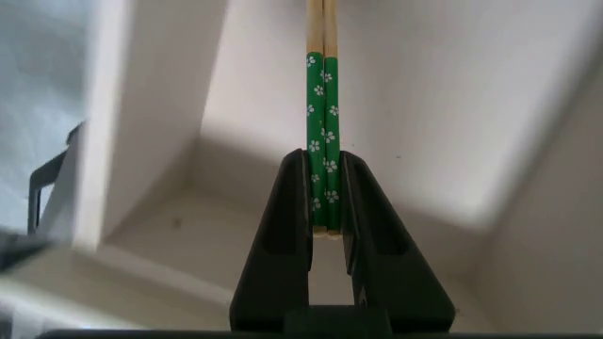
**Which is at less depth: point (513, 97) or the chopsticks at (321, 94)?**
chopsticks at (321, 94)

**Depth of point (203, 235) from the viewer in cm? No need to be exact. Digits only.**
27

**From the camera's point of view, is point (598, 271) more than 40 cm away?**
No.

